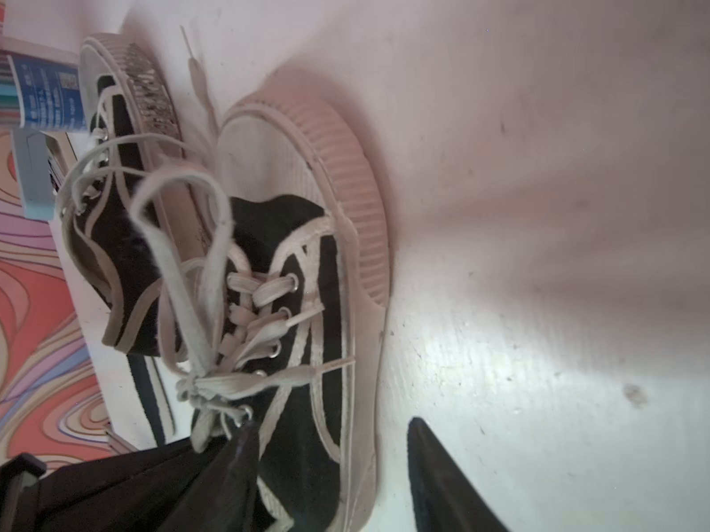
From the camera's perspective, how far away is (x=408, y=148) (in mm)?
138

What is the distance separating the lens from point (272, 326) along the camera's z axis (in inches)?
5.46

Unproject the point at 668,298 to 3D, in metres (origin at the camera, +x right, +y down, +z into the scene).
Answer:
(0.102, 0.010, 0.104)

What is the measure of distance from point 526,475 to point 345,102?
0.18 meters

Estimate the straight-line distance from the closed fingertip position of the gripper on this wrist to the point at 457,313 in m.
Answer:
0.08

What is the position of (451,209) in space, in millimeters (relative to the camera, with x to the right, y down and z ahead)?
(42, -23, 134)

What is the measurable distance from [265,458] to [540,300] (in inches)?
5.83

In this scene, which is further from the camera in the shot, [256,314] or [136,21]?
[136,21]

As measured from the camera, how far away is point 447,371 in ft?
0.50

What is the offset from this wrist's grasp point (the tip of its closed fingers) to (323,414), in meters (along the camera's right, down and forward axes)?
(-0.010, 0.016, 0.047)

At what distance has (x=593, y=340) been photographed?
117 mm

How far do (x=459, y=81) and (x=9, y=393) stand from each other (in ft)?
2.77

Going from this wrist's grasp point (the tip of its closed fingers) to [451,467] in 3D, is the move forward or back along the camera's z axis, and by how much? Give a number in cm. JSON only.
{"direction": "back", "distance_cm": 2.2}

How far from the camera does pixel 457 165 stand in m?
0.13

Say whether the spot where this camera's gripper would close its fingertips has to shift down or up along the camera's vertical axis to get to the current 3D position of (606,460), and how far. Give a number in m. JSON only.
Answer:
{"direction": "down", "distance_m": 0.020}

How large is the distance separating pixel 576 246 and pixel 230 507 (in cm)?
13.3

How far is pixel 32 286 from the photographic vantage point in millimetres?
559

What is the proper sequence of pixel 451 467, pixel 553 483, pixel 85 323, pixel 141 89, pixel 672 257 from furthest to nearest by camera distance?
pixel 85 323, pixel 141 89, pixel 553 483, pixel 672 257, pixel 451 467

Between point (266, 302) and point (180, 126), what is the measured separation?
0.18m

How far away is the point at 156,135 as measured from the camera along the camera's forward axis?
199mm

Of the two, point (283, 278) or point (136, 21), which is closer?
point (283, 278)

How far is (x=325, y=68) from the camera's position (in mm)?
150

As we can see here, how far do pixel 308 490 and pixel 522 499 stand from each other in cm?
10.2

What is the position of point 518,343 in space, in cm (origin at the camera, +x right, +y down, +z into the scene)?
(6.9, 3.1, 13.2)

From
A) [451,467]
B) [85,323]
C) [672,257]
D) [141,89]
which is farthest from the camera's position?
[85,323]

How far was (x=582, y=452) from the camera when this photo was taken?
0.13 metres

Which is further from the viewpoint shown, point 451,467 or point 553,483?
point 553,483
